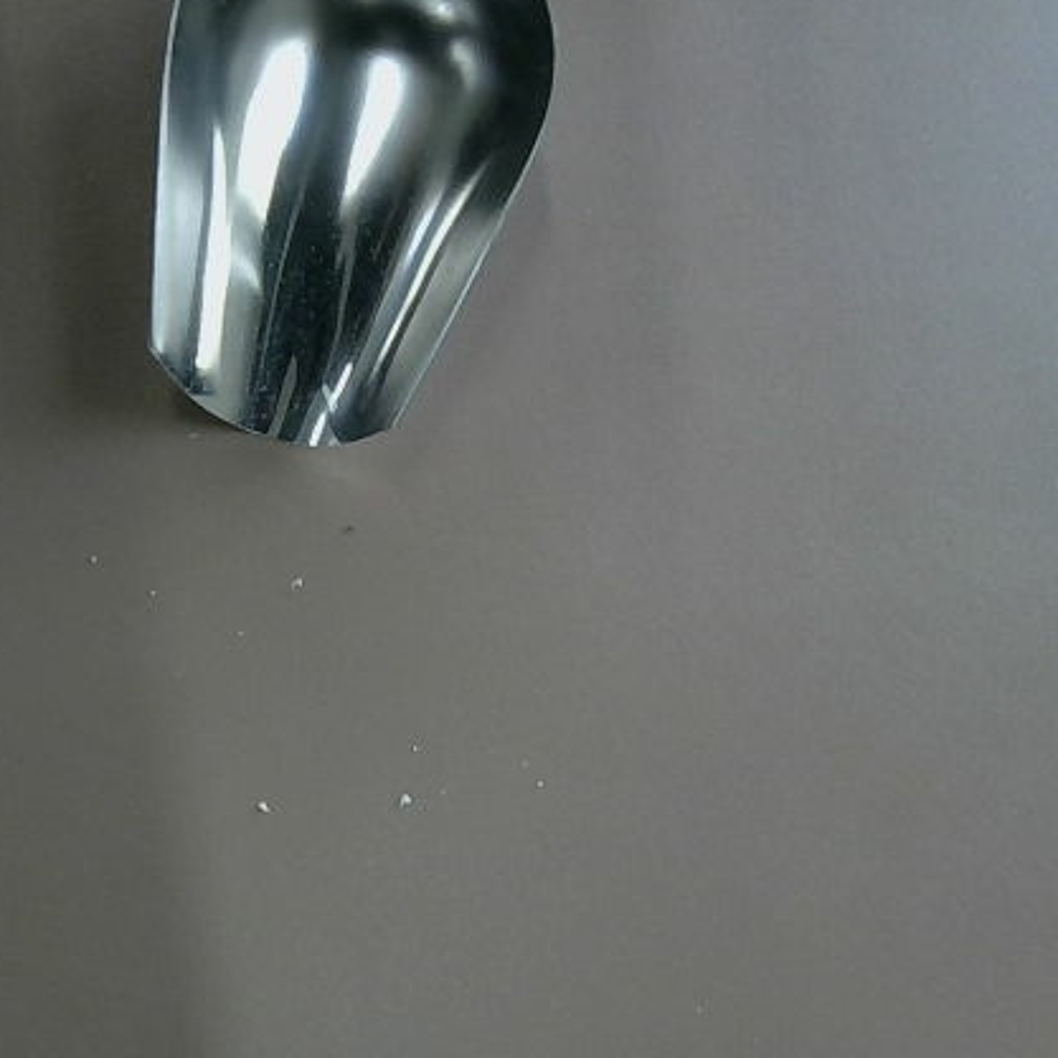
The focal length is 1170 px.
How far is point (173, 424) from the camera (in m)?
0.327
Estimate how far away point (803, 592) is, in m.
0.337
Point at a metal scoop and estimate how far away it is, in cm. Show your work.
Position in the image: (348, 143)
Edges: (159, 136), (525, 164)
Apparent size = √((525 - 159)² + (164 - 136)²) = 367 px
Physical size ≈ 9.4 cm
Distance from the camera = focal length · physical size / apparent size = 1170 · 9.4 / 367 = 30.0 cm
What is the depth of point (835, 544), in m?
0.338
